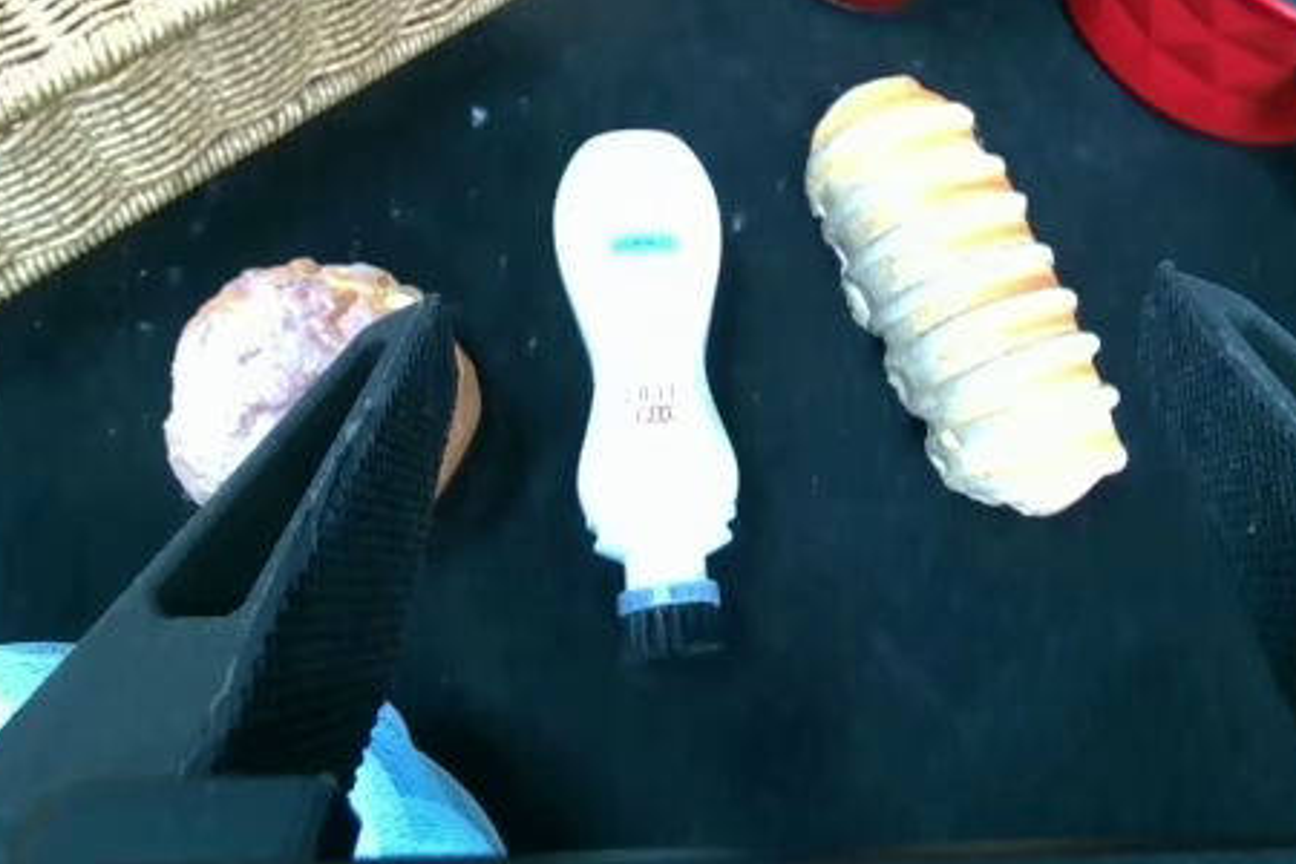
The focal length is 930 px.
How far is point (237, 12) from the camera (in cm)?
24.0
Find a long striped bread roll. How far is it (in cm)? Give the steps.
Pixel: (954, 289)
Opposite edges: (849, 91), (1068, 503)
Size in the image = √((1068 - 849)² + (503 - 91)²) = 467 px
Physical size ≈ 14.4 cm
Distance = focal length × physical size / size in the image = 930 × 14.4 / 467 = 28.7 cm
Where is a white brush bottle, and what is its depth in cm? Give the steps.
Pixel: (635, 200)
Opposite edges: (629, 130), (676, 655)
Size in the image = √((676 - 629)² + (655 - 130)²) = 527 px
Physical size ≈ 14.8 cm
Distance = focal length × physical size / size in the image = 930 × 14.8 / 527 = 26.1 cm
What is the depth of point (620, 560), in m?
0.240
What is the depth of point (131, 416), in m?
0.253
